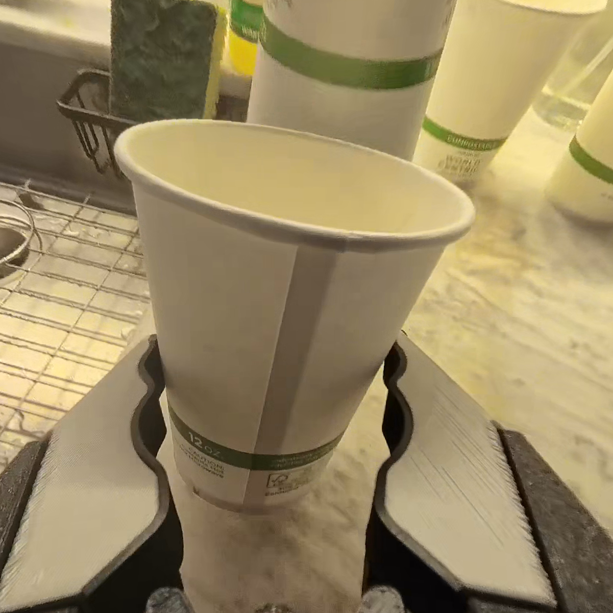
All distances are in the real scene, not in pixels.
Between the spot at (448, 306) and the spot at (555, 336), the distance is 64 millimetres.
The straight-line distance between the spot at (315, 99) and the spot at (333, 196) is 46 millimetres.
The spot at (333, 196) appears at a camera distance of 137 millimetres.
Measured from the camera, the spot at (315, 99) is 162 millimetres away.
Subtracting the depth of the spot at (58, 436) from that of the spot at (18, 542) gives -23 millimetres.
